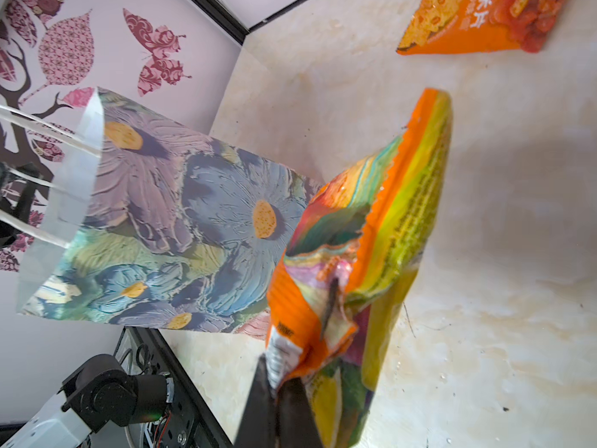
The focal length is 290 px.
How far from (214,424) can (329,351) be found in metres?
0.411

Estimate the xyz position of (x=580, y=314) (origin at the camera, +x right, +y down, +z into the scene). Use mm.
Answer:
(185, 55, 211)

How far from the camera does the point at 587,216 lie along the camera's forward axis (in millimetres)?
221

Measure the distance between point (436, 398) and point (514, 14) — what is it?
0.323 metres

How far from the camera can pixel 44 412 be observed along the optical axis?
14.68 inches

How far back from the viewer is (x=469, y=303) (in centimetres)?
25.3

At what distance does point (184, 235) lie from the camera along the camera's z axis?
21.5 centimetres

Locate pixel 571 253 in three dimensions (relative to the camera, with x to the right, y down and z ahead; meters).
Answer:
(0.191, 0.018, 0.221)

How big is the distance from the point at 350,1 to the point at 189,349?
2.037ft

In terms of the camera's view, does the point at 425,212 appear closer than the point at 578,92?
Yes

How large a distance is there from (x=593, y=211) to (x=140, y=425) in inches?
26.40

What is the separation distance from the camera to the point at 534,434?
8.30 inches

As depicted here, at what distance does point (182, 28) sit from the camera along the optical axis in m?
0.687

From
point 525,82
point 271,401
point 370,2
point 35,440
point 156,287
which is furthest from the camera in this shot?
point 370,2

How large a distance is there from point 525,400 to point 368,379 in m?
0.182

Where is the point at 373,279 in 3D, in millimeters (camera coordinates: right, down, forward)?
(20, 14, 84)

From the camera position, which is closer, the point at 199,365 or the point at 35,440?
the point at 35,440

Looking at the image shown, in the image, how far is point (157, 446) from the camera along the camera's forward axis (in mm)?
468

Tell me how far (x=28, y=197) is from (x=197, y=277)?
240mm

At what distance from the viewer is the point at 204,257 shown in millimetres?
237

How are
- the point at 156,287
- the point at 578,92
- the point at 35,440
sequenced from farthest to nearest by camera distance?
the point at 35,440, the point at 578,92, the point at 156,287

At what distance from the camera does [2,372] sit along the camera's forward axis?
1.888ft

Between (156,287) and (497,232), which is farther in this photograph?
(497,232)
